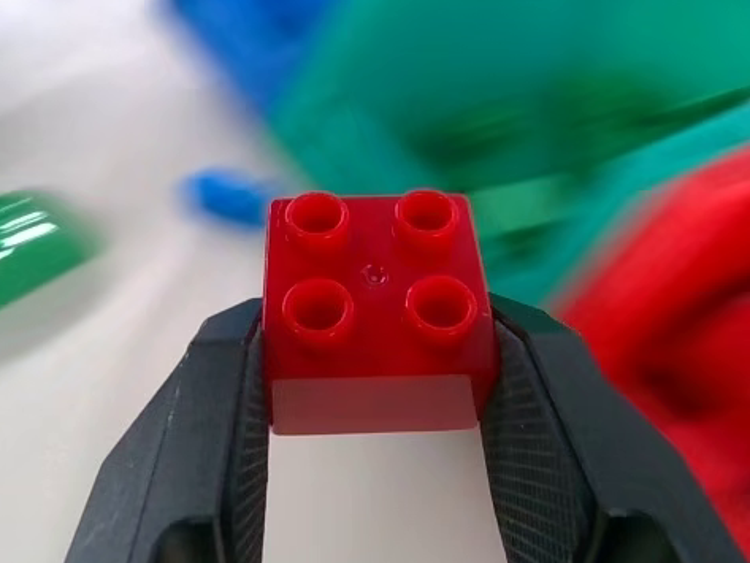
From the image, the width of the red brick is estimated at 0.031 m.
